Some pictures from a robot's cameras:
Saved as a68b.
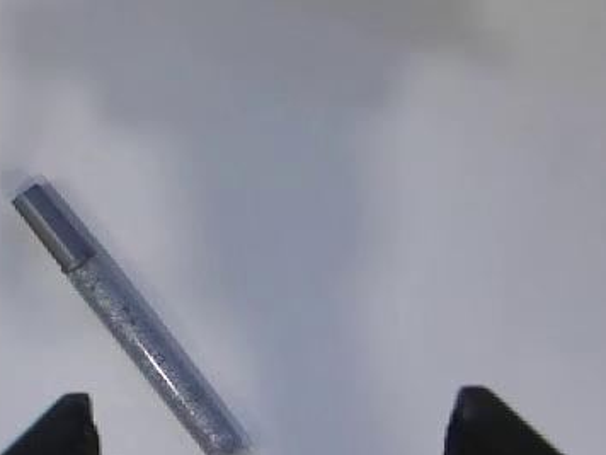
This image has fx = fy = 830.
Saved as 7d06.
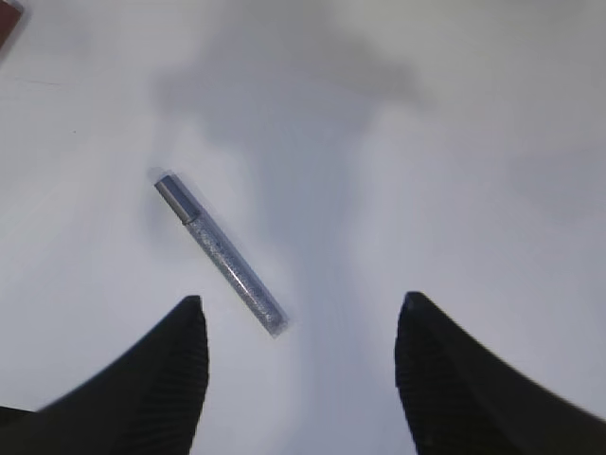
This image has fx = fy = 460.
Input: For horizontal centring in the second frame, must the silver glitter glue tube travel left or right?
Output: right
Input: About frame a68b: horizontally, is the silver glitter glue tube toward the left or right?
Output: left
